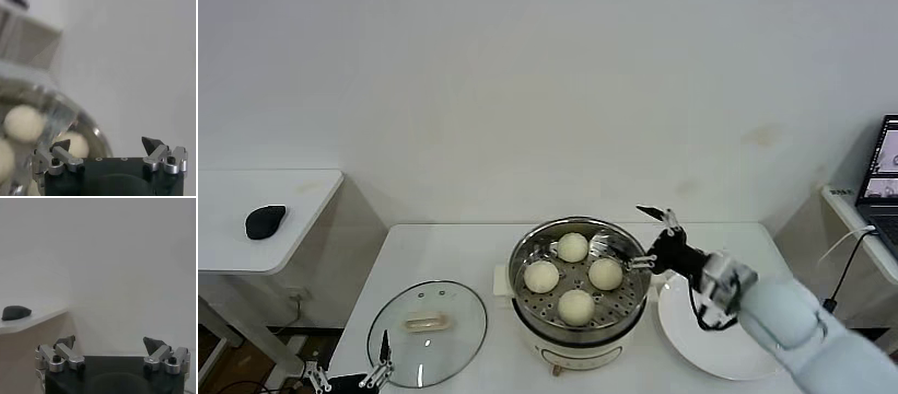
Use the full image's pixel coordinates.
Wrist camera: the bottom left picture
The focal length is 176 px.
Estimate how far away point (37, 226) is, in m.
0.706
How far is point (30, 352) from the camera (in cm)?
78.4
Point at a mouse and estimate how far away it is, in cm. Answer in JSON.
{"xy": [16, 312], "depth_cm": 52.6}
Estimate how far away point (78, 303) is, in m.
0.721
